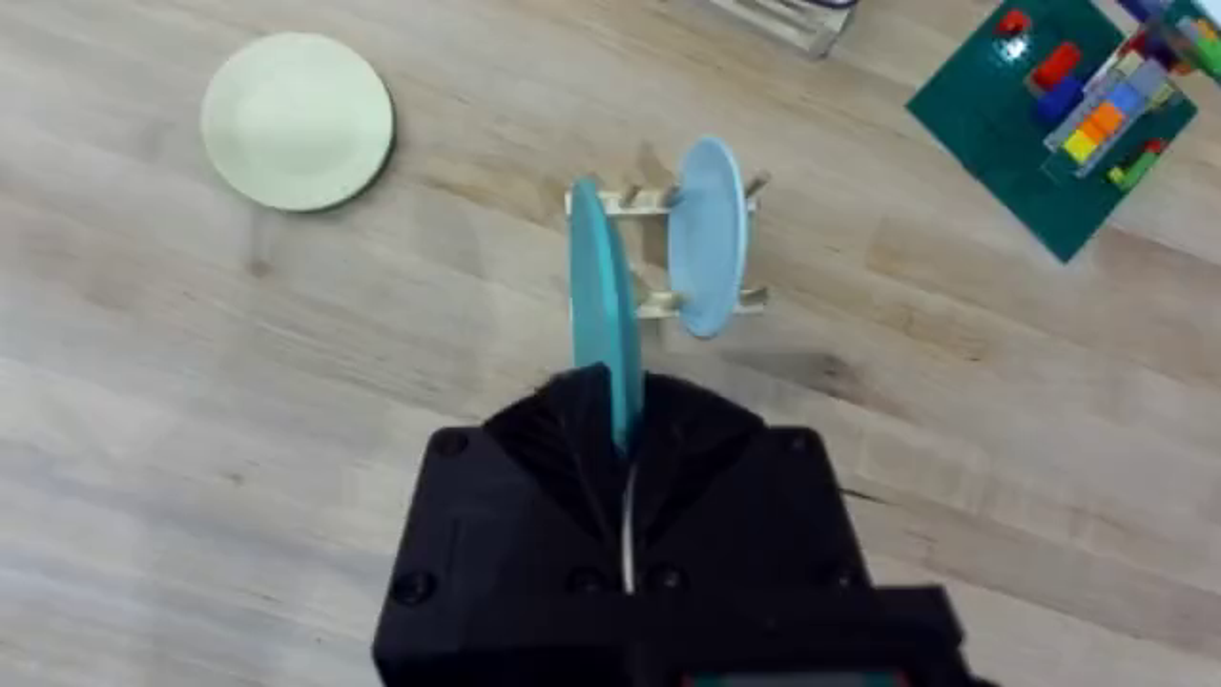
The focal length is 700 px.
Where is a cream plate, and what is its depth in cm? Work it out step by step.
Location: (298, 111)
Opposite edges: (203, 122), (393, 122)
Apparent span = 393 − 203 = 190 px
Physical span ≈ 11.6 cm
Depth = focal length × physical span / apparent span = 700 × 11.6 / 190 = 42.7 cm
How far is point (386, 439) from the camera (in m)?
0.438
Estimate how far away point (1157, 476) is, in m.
0.496
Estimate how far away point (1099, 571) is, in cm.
48.6
